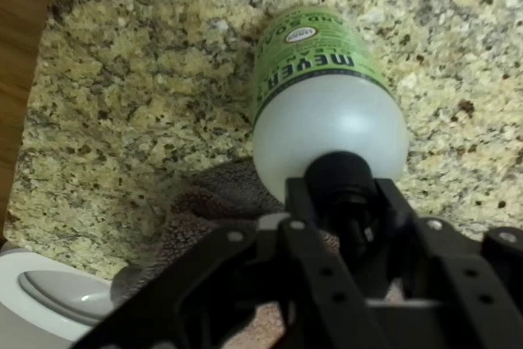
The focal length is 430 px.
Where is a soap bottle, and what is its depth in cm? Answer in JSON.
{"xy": [326, 111], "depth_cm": 16.7}
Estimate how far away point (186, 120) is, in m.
0.31
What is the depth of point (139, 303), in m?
0.09
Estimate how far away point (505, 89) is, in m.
0.28
